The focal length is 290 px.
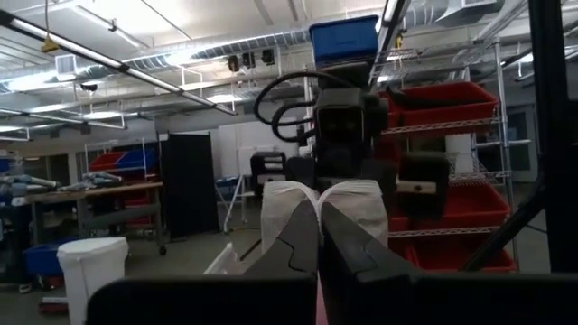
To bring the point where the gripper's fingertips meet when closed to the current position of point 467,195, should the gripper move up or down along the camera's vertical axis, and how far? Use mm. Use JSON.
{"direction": "down", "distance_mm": 185}

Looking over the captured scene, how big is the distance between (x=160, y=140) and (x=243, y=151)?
1.321 metres

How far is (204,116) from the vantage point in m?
5.517

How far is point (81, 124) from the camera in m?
5.342

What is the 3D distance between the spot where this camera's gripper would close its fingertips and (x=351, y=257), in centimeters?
4.5

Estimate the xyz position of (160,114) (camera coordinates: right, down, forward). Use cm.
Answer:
(-250.8, -97.9, 558.9)

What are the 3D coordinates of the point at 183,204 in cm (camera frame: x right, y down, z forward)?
(-160.9, 59.1, 438.1)

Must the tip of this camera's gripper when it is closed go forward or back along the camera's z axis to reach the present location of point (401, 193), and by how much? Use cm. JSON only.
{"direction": "forward", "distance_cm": 15.4}

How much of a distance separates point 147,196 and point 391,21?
3563 millimetres

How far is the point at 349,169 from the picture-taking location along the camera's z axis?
0.285m

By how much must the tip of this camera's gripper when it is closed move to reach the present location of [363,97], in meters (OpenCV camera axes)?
(0.059, -0.083, 0.170)

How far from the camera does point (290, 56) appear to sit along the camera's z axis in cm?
440.9

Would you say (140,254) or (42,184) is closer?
(42,184)

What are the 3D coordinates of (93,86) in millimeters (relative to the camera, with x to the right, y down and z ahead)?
(-3181, -1272, 4660)

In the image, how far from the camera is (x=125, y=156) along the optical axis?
184.11 inches

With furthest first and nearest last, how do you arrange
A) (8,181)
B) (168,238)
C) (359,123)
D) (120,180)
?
(168,238) → (120,180) → (8,181) → (359,123)

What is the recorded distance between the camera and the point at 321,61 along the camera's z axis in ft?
6.080

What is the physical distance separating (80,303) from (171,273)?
0.989 m

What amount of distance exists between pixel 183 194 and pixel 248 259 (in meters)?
1.618

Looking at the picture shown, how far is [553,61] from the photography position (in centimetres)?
50.7

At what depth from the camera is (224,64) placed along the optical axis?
15.255 ft

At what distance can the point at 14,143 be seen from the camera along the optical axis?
4.937 m

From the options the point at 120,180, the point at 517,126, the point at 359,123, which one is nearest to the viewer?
the point at 359,123

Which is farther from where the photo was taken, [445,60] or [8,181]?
[445,60]

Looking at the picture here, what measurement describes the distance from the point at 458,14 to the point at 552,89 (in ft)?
11.483

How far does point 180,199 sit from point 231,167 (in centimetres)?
107.0

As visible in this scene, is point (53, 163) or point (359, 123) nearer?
point (359, 123)
